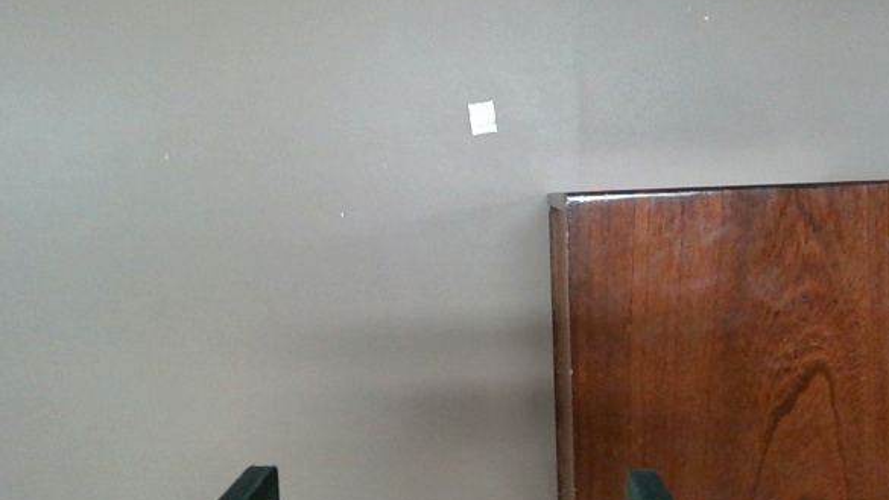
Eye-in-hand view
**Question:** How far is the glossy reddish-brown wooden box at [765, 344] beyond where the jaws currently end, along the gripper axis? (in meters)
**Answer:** 0.207 meters.

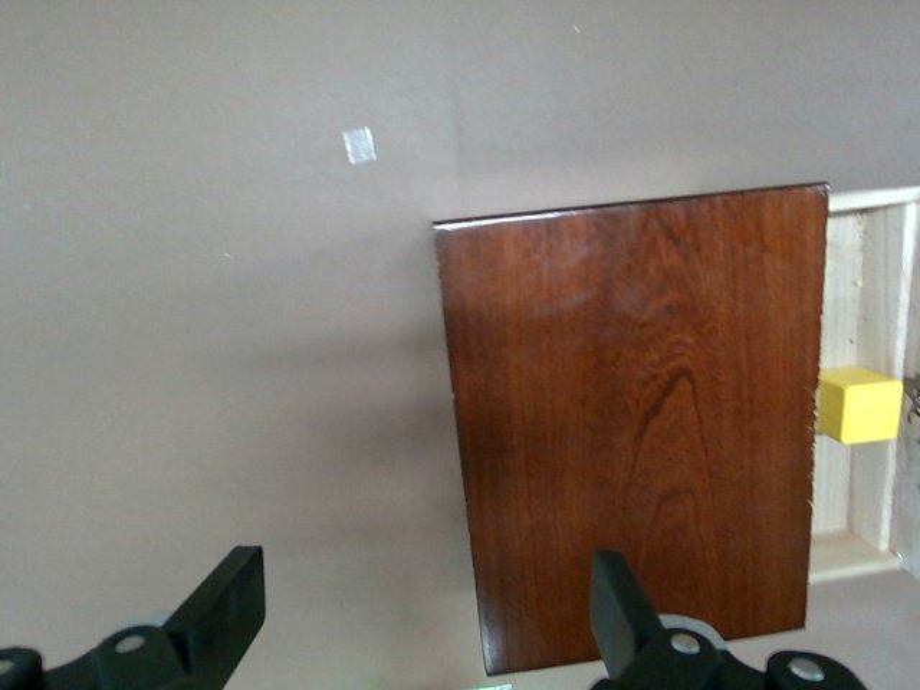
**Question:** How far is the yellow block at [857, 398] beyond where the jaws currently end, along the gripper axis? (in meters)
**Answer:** 0.285 meters.

